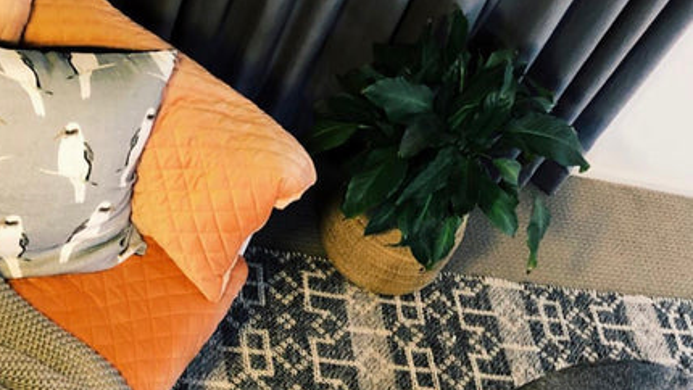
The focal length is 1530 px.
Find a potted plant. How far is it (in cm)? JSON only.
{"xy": [434, 153], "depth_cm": 266.9}
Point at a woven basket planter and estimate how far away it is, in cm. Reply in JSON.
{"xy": [374, 255], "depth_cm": 293.5}
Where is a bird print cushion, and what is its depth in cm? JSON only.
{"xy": [34, 145], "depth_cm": 229.3}
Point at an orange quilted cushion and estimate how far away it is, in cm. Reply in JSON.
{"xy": [187, 144], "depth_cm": 242.8}
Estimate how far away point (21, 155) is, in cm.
228.9
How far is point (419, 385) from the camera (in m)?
2.983
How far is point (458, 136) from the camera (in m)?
2.648
